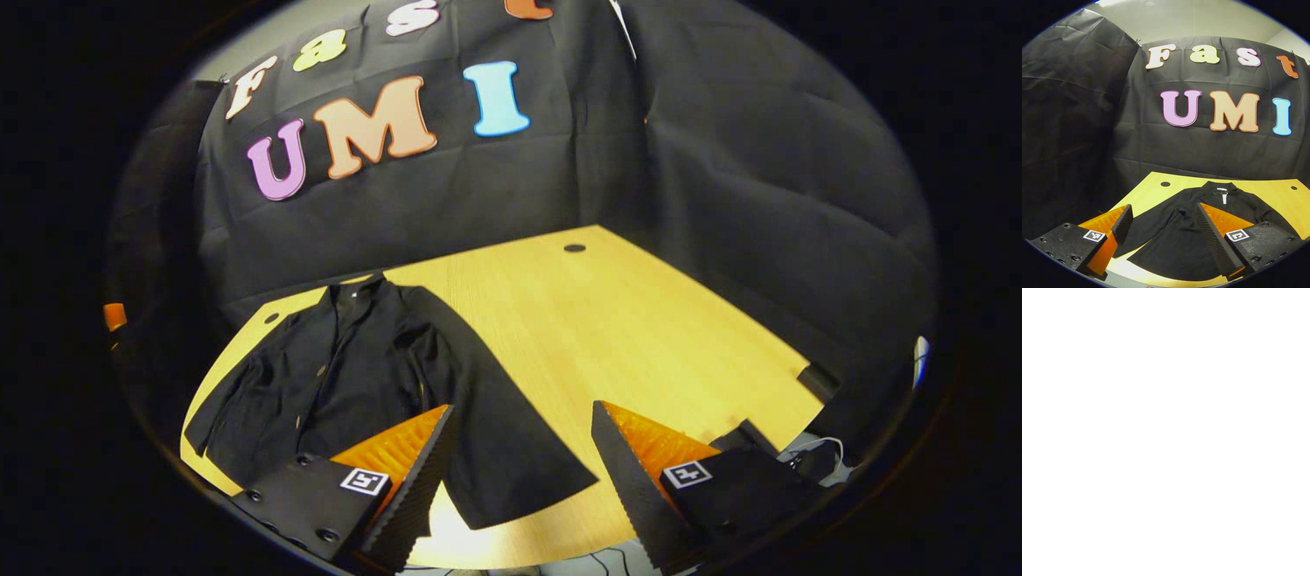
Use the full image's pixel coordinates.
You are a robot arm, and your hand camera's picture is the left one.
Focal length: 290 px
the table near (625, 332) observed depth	0.36 meters.
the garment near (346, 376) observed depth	0.33 meters.
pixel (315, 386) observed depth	0.30 meters.
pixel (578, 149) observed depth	0.75 meters.
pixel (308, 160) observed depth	0.66 meters.
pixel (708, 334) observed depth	0.32 meters.
